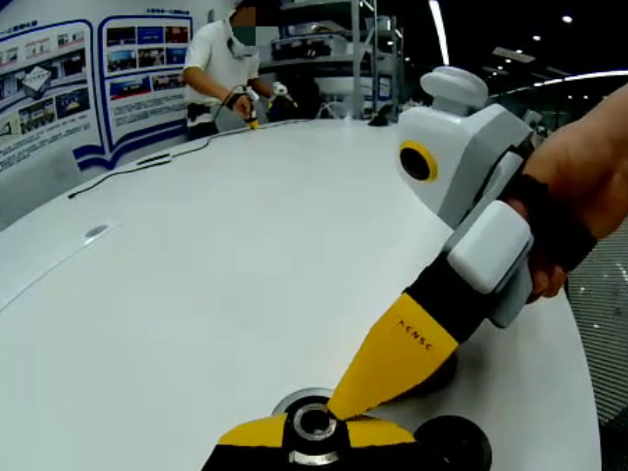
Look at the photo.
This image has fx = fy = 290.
* **the small metal wheel seen at (316, 421) depth:** 11.0 cm.
* **pixel (89, 245) camera distance:** 33.4 cm.
* **pixel (538, 332) camera distance:** 17.2 cm.
* **pixel (71, 296) depth:** 22.9 cm.
* **pixel (110, 117) depth (from camera):** 169.8 cm.
* **pixel (81, 147) depth:** 154.5 cm.
* **estimated 3D distance, the small metal wheel seen at (316, 421) to pixel (236, 279):** 15.8 cm.
* **depth at pixel (485, 68):** 451.0 cm.
